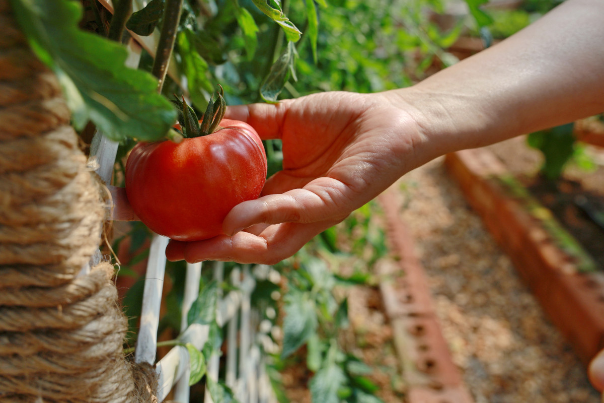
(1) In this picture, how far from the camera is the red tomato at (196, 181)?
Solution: From the lens, the red tomato at (196, 181) is about 299 millimeters away.
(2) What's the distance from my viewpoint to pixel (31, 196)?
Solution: The distance between the camera and pixel (31, 196) comes out to 222 millimeters.
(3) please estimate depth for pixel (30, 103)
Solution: Pixel (30, 103) lies at roughly 215 millimeters from the camera.
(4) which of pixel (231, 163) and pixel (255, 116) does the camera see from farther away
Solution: Comparing how far pixel (231, 163) and pixel (255, 116) are from the camera, the farther is pixel (255, 116).
